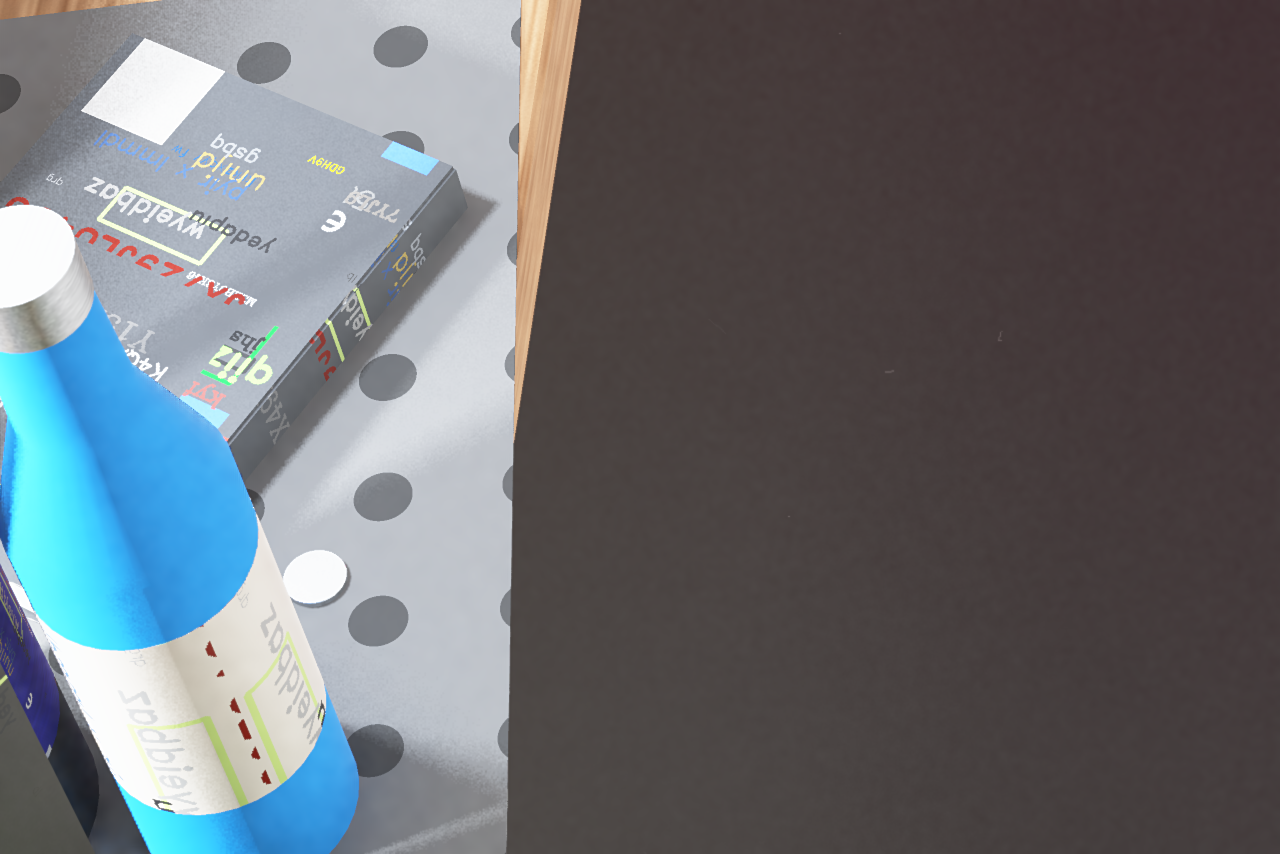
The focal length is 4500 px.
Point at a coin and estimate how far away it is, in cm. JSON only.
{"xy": [315, 578], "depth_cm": 124.5}
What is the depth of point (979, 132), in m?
2.507
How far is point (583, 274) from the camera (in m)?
2.493
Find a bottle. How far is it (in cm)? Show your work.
Pixel: (155, 578)
Edge pixels: (23, 589), (248, 496)
Span in the image = sqrt((248 - 23)**2 + (589 - 496)**2) = 243 px
Actual span ~ 5.9 cm
Distance = focal length * actual span / span in the image = 4500 * 5.9 / 243 = 109.3 cm
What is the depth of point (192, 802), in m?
1.152
